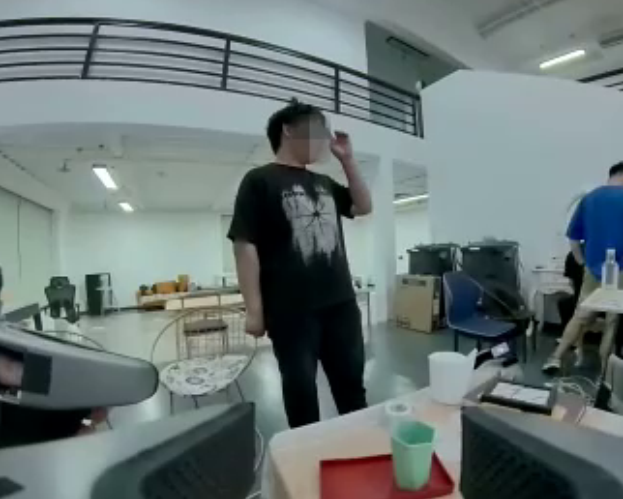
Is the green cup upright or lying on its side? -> Upright
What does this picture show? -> A person in a black graphic T-shirt and dark pants stands in a large white-walled room, behind a table holding a green cup on a red tray.
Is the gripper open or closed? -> Open
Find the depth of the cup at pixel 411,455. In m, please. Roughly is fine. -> 0.3 metres
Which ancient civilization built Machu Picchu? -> The Inca
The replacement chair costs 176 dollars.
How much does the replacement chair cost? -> The replacement chair costs 176 dollars.
